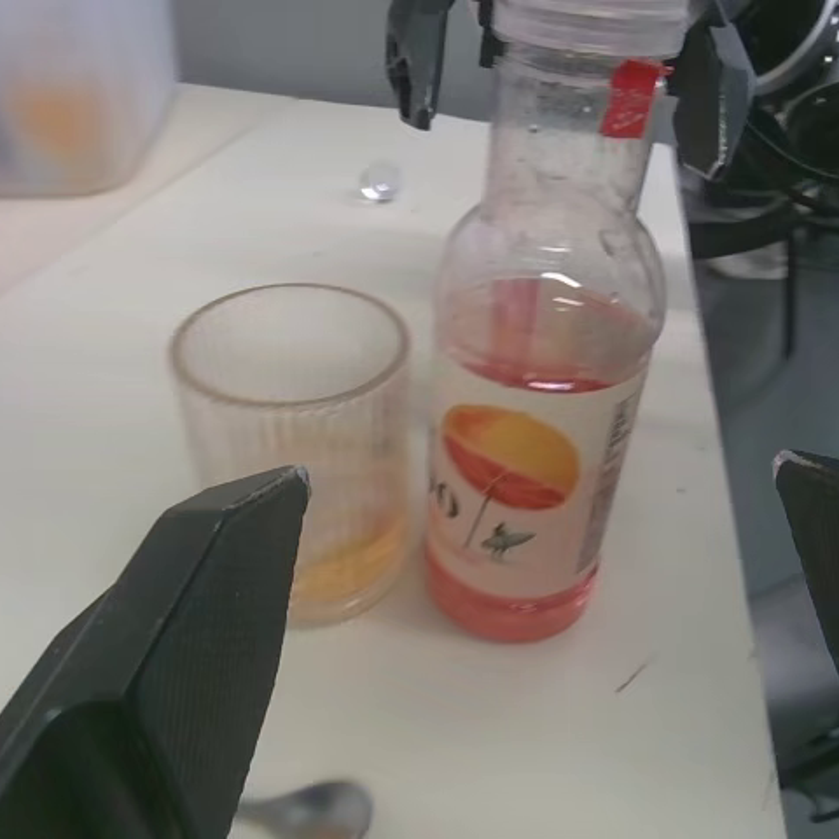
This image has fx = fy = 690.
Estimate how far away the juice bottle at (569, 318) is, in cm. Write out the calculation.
True size ≈ 6.1 cm
Edges: (436, 310), (661, 325)
Size in the image = √((661 − 436)² + (325 − 310)²) = 225 px
Depth = focal length × true size ÷ size in the image = 690 × 6.1 ÷ 225 = 18.7 cm
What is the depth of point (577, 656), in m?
0.23
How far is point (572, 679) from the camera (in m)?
0.22
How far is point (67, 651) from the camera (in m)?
0.06
